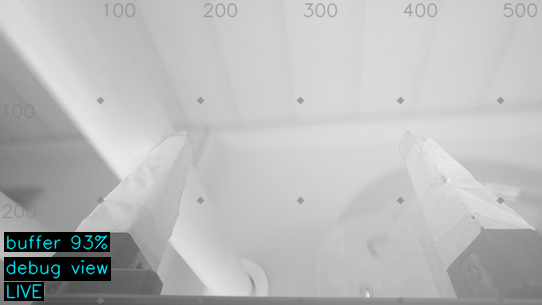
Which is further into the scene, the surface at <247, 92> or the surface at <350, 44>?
the surface at <247, 92>
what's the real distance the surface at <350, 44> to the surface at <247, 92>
0.157 meters
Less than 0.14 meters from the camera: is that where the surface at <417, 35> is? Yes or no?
no
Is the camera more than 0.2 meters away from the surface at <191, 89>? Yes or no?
yes
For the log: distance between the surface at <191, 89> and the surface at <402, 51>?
0.296 meters
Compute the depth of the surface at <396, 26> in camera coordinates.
0.328 meters
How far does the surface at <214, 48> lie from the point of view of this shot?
0.385 meters
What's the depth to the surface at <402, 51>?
0.343 meters
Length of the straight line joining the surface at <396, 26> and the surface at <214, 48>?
0.237 meters
